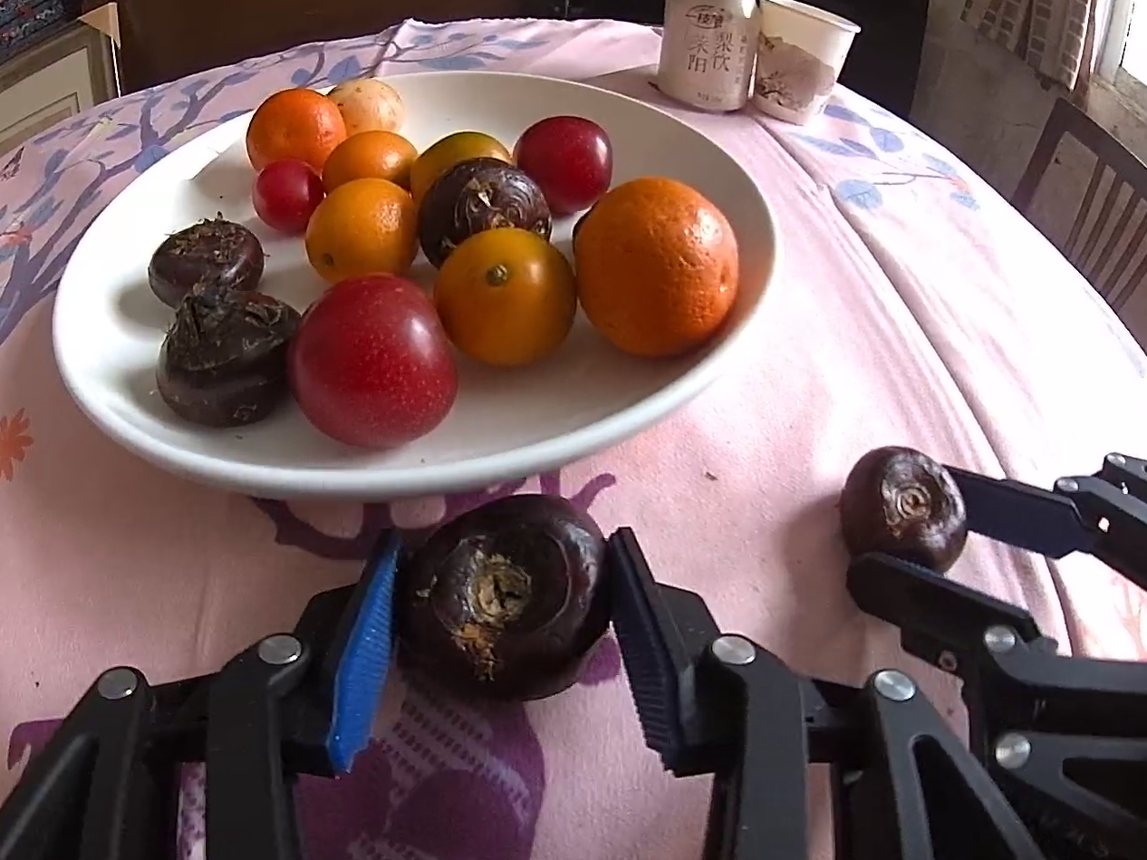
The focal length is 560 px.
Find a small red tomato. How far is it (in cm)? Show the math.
Location: (373, 371)
Edge pixels: (334, 285), (404, 443)
Span in the image = √((404 − 334)² + (443 − 285)²) = 173 px
Actual span ≈ 3.8 cm
Depth = focal length × actual span ÷ span in the image = 560 × 3.8 ÷ 173 = 12.3 cm
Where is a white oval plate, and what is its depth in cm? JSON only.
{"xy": [514, 423], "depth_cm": 14.1}
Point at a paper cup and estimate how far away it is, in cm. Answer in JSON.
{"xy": [806, 43], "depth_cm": 26.2}
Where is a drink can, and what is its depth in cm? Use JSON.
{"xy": [705, 63], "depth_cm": 29.0}
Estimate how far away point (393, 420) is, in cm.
11.9
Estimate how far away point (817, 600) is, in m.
0.120
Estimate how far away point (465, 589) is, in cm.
10.4
